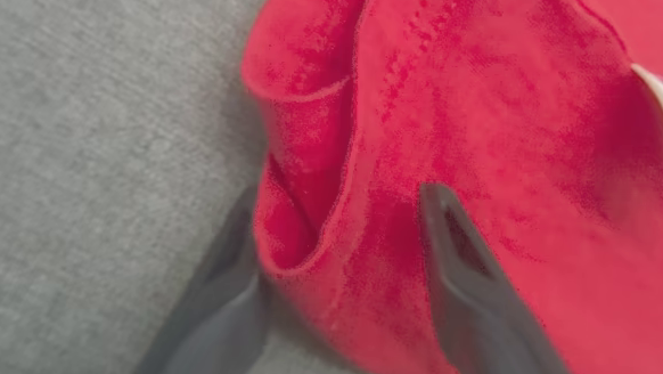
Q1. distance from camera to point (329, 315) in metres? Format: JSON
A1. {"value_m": 0.099}

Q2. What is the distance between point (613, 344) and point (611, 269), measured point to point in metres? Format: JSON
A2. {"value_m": 0.017}

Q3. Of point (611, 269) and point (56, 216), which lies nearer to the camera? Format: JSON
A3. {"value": "point (56, 216)"}

